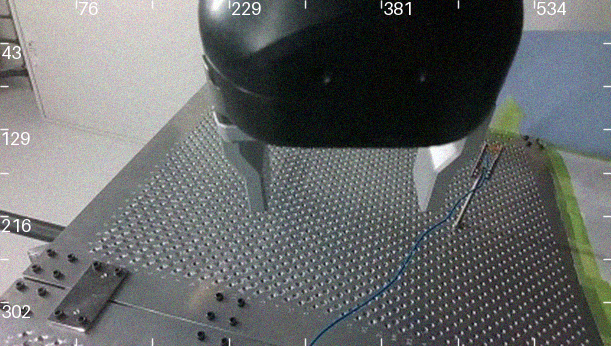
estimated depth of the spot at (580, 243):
78.4 cm
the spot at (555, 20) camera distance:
144.0 cm
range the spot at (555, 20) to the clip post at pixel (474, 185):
104.0 cm
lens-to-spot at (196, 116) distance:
93.6 cm
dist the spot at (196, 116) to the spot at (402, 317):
59.7 cm
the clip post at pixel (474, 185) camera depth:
72.8 cm
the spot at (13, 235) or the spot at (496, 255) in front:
The spot at (496, 255)
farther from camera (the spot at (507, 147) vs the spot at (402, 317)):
The spot at (507, 147)
